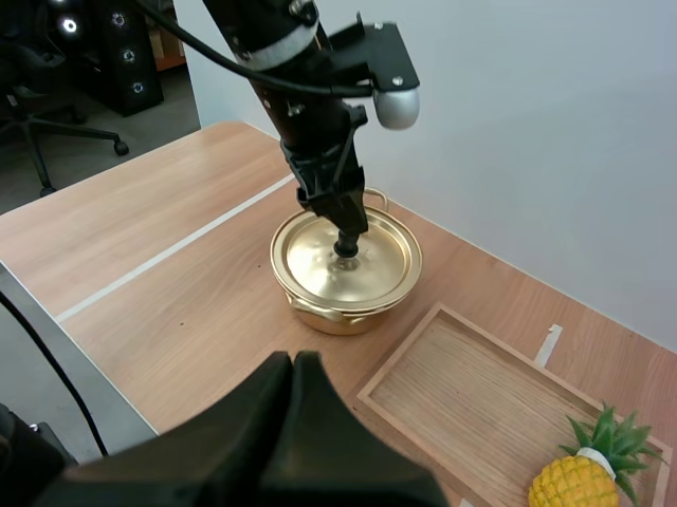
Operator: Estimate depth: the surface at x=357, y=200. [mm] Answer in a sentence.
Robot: Relative to the camera, the surface at x=357, y=200 sits at a depth of 362 mm.
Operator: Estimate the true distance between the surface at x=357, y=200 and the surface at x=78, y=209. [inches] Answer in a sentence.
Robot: The 3D distance between the surface at x=357, y=200 and the surface at x=78, y=209 comes to 17.9 in.
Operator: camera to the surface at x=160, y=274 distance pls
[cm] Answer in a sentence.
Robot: The range from the camera to the surface at x=160, y=274 is 51.6 cm.
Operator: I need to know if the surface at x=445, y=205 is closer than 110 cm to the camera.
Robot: Yes.
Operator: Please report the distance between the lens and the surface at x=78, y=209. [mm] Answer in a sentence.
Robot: In this image, the depth of the surface at x=78, y=209 is roughly 587 mm.
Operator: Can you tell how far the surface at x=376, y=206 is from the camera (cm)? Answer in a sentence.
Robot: The surface at x=376, y=206 sits 64.4 cm from the camera.
